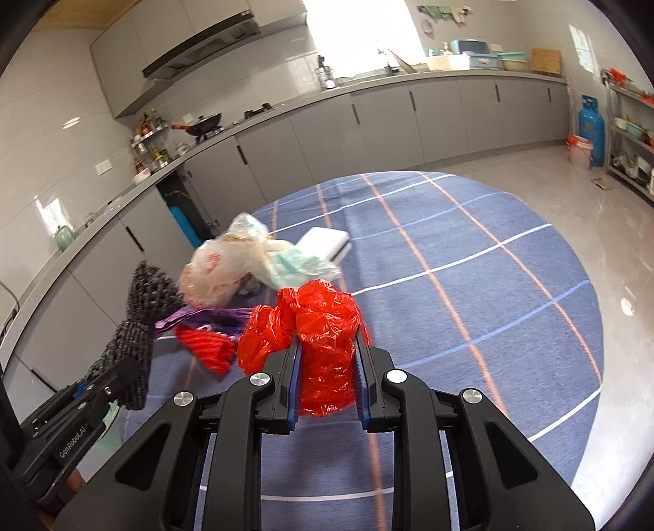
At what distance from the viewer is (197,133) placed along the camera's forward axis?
61.58 inches

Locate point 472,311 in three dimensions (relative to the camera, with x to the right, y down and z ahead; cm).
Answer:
(12.7, 3.7, 18.6)

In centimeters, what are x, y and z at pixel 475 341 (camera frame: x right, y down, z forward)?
(11.8, 5.7, 16.5)

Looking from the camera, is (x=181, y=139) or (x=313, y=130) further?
(x=181, y=139)

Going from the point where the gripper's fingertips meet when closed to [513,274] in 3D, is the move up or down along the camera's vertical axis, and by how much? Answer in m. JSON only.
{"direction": "up", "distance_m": 0.031}

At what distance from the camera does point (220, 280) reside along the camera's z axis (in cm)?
25.0

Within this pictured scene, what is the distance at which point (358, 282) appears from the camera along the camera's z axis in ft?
0.878

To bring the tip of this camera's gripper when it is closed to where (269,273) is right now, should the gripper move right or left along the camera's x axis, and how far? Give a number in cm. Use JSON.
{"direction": "left", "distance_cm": 5.5}

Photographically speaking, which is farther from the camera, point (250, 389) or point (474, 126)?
point (474, 126)

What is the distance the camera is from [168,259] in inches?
47.01

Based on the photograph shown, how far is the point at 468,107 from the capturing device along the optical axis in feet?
4.645

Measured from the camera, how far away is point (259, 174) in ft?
5.494

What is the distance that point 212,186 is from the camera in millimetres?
1671

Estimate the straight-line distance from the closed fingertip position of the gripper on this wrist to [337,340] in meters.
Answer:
0.032

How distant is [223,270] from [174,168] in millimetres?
1647

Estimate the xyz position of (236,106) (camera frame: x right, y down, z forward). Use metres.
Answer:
(-0.750, -1.403, 1.771)

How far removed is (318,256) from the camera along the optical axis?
0.258 meters

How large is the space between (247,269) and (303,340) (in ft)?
0.607

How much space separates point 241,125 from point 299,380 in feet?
5.761

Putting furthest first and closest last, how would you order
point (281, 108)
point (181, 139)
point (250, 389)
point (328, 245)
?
point (181, 139)
point (281, 108)
point (328, 245)
point (250, 389)

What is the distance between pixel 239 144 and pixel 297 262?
1.618 meters

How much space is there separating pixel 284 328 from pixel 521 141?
265.1 centimetres

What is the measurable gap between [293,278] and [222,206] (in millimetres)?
1770

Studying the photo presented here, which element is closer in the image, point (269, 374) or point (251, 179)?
point (269, 374)

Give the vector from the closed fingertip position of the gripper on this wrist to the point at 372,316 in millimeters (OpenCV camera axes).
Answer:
(44, 8, 97)

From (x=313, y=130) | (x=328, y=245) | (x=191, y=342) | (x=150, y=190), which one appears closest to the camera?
(x=191, y=342)

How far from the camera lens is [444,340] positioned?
7.05 inches
